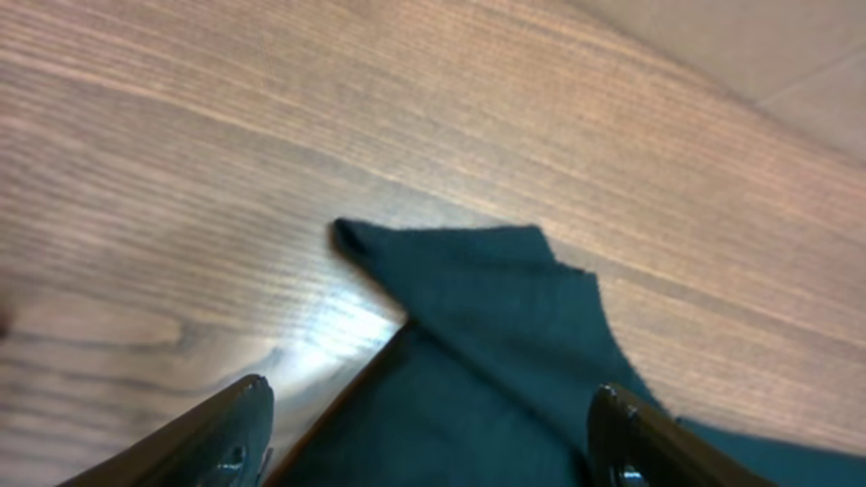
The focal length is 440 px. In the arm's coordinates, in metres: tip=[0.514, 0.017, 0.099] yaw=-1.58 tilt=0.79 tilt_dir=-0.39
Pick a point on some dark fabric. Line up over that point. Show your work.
Dark fabric: pixel (462, 414)
Going straight down, the gripper lands at: (346, 379)
Error right in the picture ≈ 0.055 m
Error up in the picture ≈ -0.016 m
Picture right, in the arm's axes = (cos(yaw), sin(yaw)) = (cos(-1.58), sin(-1.58)) = (-0.009, -1.000)
Picture up, in the arm's axes = (-sin(yaw), cos(yaw)) = (1.000, -0.009)
Move = error right × picture right + error up × picture up = 0.055 × (-0.009, -1.000) + (-0.016) × (1.000, -0.009) = (-0.016, -0.055) m
New position = tip + move = (0.514, 0.017) + (-0.016, -0.055) = (0.498, -0.038) m
Distance to move = √((-0.016)² + (-0.055)²) = 0.057 m
Lined up to begin with (within 0.02 m)? 0.057 ≥ 0.02, so no
